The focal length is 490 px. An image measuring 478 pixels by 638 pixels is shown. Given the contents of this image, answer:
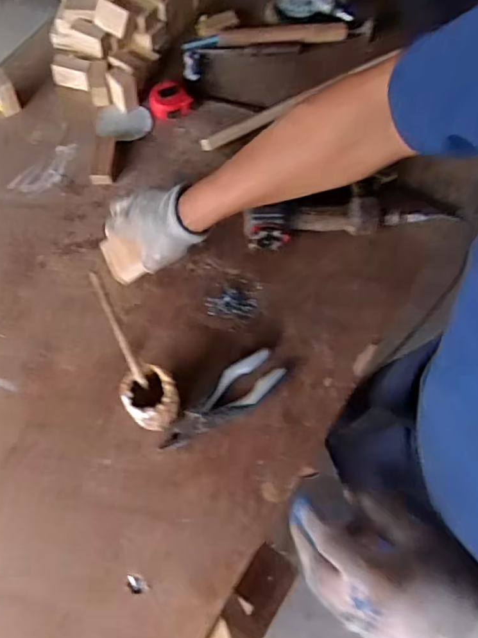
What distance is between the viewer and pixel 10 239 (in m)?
0.732

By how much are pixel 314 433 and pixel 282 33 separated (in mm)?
678

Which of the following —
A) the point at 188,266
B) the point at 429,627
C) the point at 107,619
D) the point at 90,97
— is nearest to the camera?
the point at 429,627

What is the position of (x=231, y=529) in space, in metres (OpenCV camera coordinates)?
(-0.011, 0.256, 0.593)

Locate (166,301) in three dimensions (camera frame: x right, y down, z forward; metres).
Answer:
(-0.111, -0.026, 0.718)

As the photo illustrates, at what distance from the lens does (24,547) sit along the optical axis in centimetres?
56.8

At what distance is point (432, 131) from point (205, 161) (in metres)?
0.492

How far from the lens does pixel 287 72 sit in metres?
0.878

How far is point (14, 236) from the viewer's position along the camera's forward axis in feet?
2.408

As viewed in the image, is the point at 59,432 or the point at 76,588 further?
the point at 59,432

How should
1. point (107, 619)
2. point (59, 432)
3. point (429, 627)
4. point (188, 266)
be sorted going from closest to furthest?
point (429, 627) < point (107, 619) < point (59, 432) < point (188, 266)

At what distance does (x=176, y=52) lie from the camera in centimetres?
85.9

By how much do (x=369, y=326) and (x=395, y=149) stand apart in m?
0.297

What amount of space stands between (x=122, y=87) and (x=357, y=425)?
0.626 m

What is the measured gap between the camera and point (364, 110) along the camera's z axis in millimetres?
445

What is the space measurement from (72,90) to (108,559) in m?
0.752

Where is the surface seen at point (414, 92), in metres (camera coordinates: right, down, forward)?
(0.126, -0.166, 0.380)

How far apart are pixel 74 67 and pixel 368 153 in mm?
591

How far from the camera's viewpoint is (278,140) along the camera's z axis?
1.584ft

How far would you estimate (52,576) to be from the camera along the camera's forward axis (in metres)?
0.558

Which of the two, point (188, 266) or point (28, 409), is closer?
point (28, 409)

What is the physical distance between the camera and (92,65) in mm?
812

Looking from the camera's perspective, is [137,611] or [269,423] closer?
[137,611]
